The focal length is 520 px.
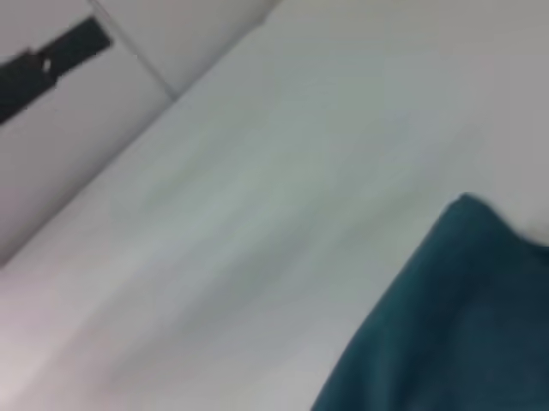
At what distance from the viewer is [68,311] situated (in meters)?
0.477

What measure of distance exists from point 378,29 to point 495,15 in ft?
0.444

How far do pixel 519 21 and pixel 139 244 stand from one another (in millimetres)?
368

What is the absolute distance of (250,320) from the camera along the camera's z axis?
329mm

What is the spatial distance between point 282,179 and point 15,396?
0.282 meters

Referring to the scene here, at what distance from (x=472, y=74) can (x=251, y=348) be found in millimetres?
247

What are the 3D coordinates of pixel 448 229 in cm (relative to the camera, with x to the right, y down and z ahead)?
(8.1, 1.1, 25.0)

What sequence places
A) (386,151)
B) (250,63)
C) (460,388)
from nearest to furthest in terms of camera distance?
(460,388) < (386,151) < (250,63)

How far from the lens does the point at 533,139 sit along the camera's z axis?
11.57 inches

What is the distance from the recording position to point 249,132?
1.734 feet

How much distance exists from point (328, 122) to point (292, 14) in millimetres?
323

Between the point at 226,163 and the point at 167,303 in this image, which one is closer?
the point at 167,303

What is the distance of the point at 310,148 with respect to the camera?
437mm

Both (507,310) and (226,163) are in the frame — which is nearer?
(507,310)

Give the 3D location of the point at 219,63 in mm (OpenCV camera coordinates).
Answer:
(-87, -205, 746)

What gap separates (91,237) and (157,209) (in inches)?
3.79

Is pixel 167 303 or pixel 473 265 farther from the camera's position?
pixel 167 303

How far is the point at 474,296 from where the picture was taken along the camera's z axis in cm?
23.0

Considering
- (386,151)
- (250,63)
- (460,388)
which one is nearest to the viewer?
(460,388)

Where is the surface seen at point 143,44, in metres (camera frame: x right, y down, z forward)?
(-0.181, -0.217, 0.697)

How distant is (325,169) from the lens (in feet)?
1.314

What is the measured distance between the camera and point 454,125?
0.347 meters

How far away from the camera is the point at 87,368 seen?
39.6 cm
